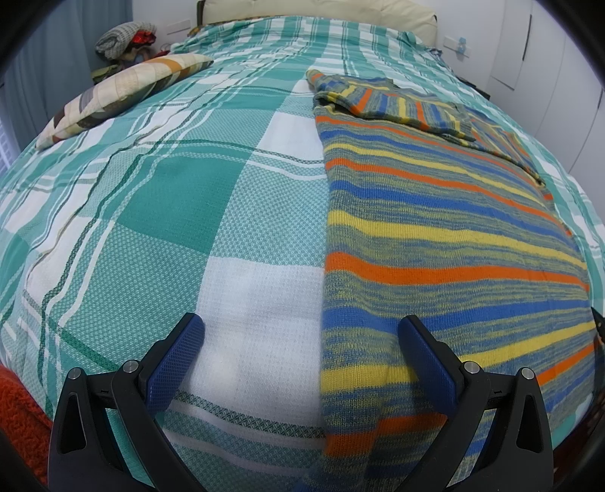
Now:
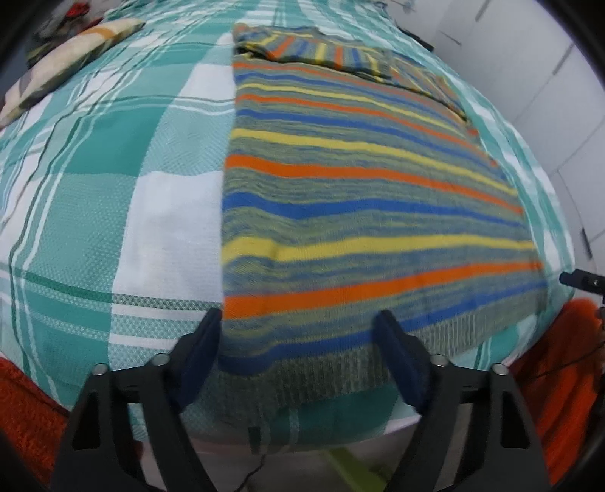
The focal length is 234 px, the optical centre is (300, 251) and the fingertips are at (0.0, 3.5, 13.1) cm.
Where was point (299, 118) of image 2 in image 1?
[401, 197]
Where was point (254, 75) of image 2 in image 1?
[343, 133]
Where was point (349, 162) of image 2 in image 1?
[456, 260]
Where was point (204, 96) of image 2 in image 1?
[287, 152]
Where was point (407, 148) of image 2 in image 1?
[506, 233]
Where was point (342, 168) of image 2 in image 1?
[448, 270]
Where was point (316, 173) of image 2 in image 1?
[422, 279]
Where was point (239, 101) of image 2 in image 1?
[332, 168]
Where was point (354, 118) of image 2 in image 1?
[455, 196]
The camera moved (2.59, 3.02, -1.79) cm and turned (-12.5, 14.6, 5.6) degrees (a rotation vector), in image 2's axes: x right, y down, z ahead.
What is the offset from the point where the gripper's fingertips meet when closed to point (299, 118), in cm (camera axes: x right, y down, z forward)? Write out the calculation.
In image 1: (401, 197)
Lens distortion: too large to triangulate
Depth by eye: about 15.8 cm
Right of the camera: about -0.1 cm
Down from the camera: about -10.1 cm
Offset = (right, down, depth) - fingertips = (-0.1, -10.1, 15.8) - (0.0, 3.5, 13.1) = (-0.1, -13.6, 2.7) cm
Would closing now pinch that exact spot? no
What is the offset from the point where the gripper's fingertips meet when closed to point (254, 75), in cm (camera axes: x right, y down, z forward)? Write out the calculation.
In image 1: (343, 133)
Lens distortion: too large to triangulate
Depth by eye: about 17.9 cm
Right of the camera: about -4.5 cm
Down from the camera: about -17.2 cm
Offset = (right, down, depth) - fingertips = (-4.5, -17.2, 17.9) - (0.0, 3.5, 13.1) = (-4.5, -20.7, 4.8) cm
Would closing now pinch that exact spot? no
